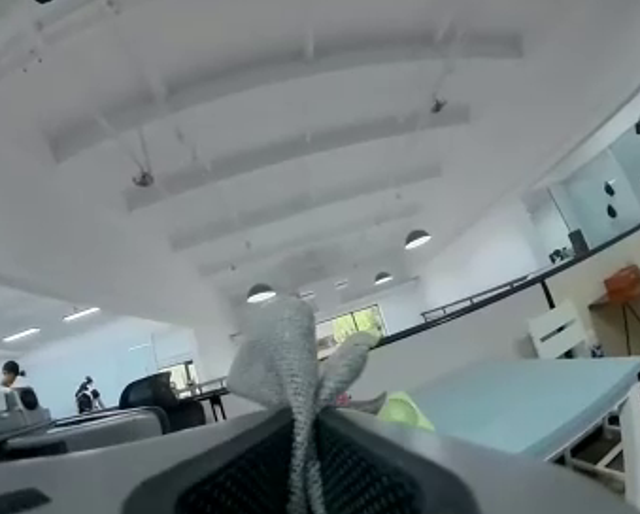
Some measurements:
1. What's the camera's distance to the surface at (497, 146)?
411 cm
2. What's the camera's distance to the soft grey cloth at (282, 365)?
10 cm
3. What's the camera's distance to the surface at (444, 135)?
450 cm
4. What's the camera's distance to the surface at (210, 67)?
227 cm
